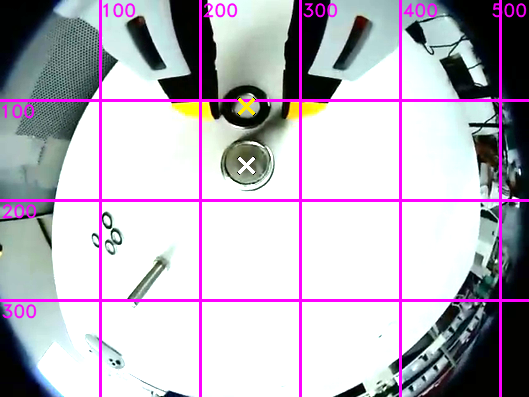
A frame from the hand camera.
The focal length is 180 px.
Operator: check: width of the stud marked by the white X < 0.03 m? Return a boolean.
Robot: false
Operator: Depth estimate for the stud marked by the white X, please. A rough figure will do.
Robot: 0.13 m
